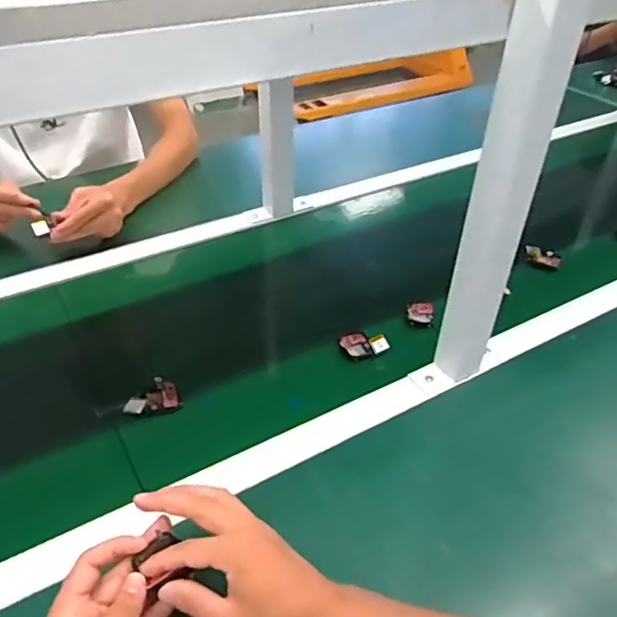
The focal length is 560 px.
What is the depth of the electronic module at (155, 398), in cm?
62.9
